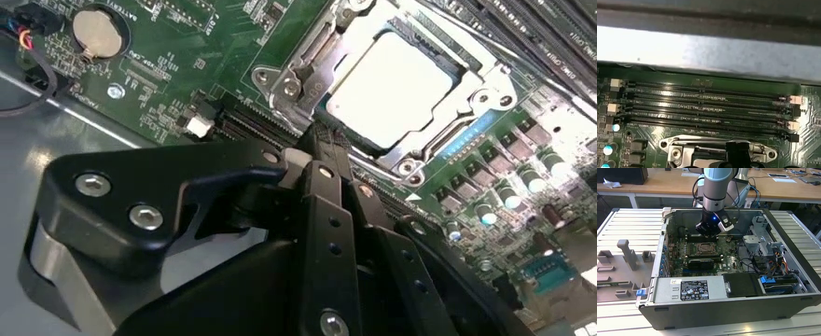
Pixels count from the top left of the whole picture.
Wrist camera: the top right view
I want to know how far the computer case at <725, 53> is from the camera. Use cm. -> 4.0 cm.
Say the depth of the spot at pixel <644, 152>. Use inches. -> 7.5 in.
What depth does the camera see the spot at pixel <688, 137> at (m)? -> 0.187 m.
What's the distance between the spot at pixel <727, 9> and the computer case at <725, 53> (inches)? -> 0.3 in.
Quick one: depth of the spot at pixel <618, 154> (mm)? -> 192 mm.
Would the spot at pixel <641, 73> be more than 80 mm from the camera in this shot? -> Yes.
